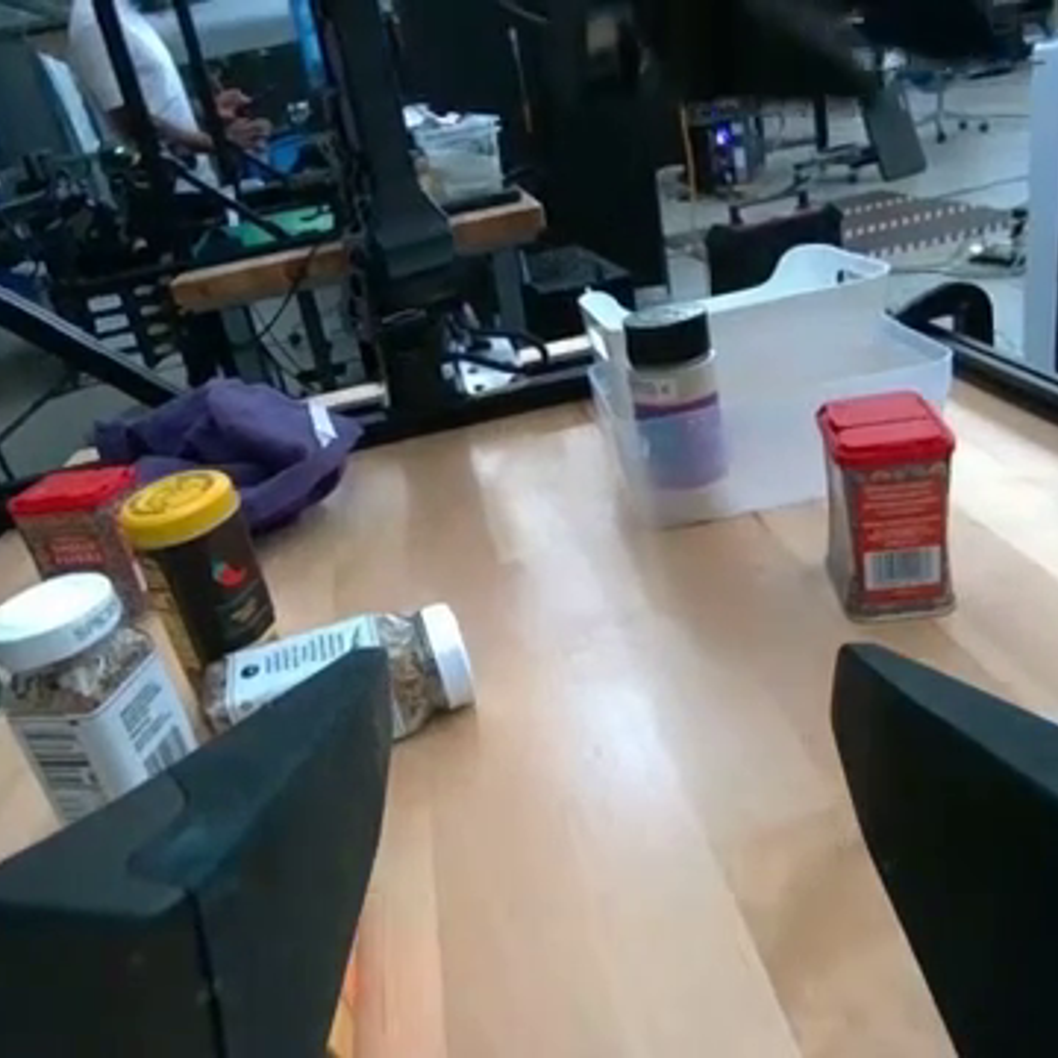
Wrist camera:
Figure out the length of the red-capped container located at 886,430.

9.8 cm

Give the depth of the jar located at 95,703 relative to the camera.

33.6 cm

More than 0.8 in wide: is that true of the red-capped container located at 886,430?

Yes

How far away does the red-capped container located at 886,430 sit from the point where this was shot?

39.7 cm

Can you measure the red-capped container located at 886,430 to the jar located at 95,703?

32.7 cm

